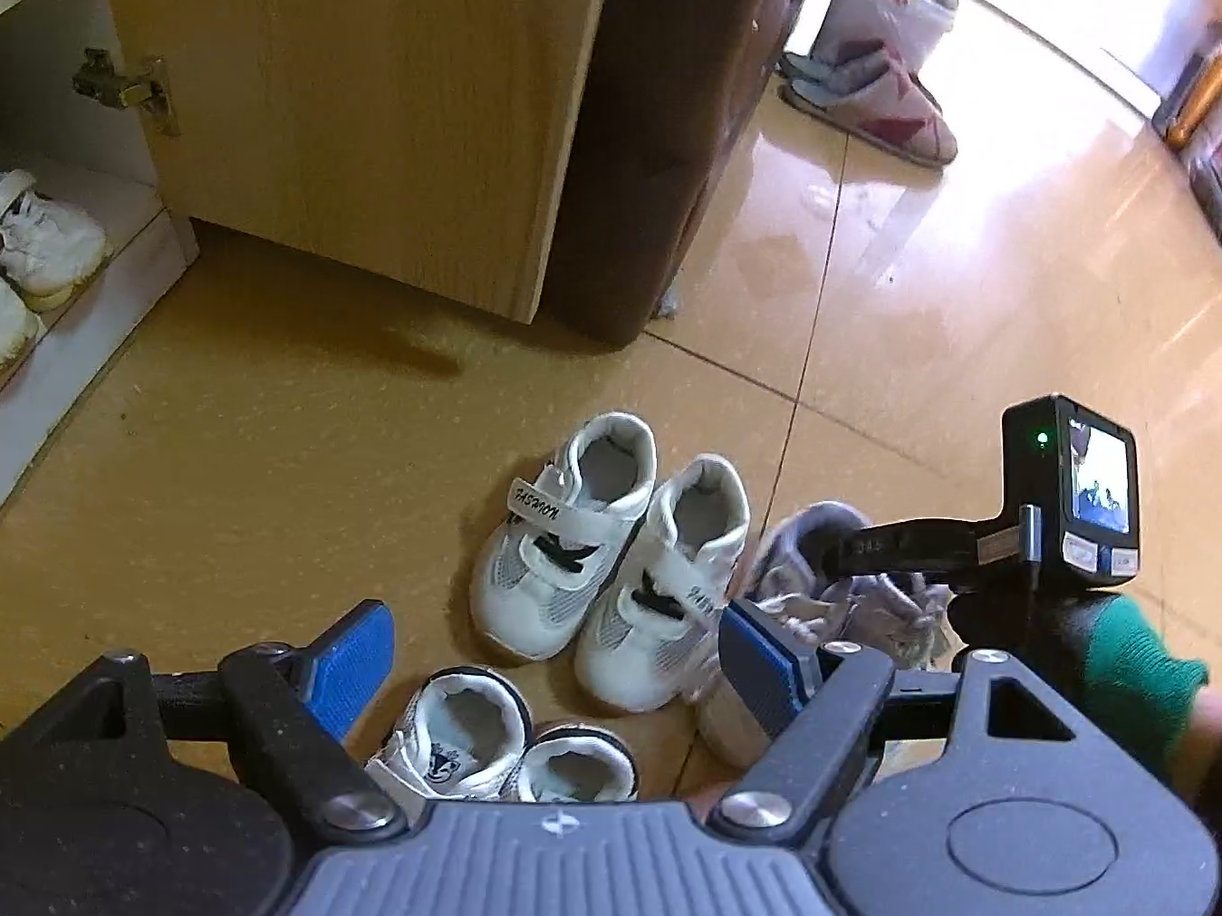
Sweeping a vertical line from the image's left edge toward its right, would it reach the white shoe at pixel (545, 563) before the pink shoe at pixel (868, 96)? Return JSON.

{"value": "yes"}

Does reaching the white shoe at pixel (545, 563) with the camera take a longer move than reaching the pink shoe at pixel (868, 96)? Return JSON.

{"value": "no"}

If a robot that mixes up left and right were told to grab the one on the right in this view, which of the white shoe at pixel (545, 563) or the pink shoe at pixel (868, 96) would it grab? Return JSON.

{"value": "the white shoe"}

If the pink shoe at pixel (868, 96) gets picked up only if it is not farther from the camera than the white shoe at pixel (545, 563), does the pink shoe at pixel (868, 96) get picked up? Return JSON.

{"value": "no"}

